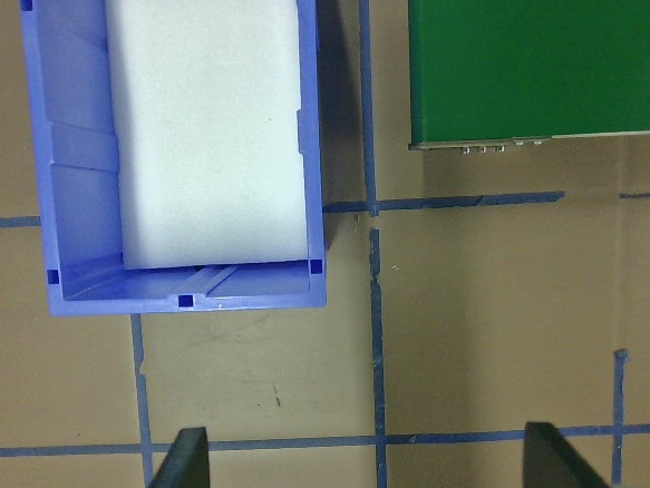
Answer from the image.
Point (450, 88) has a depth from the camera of 42 cm.
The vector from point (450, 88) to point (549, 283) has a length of 22 cm.
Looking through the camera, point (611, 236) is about 50 cm away.
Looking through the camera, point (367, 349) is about 51 cm away.
